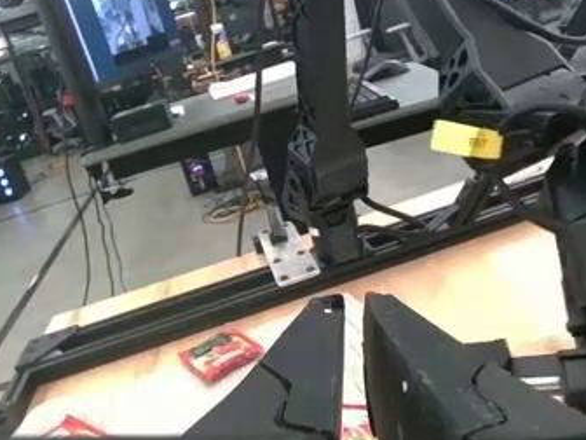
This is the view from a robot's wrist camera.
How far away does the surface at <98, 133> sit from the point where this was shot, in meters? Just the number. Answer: 1.096
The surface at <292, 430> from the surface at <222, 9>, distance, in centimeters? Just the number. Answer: 373.7
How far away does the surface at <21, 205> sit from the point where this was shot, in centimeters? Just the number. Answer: 520.8
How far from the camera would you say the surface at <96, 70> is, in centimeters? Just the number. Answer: 103.0
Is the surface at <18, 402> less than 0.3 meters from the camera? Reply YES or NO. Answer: NO
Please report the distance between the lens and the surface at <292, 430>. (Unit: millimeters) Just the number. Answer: 58
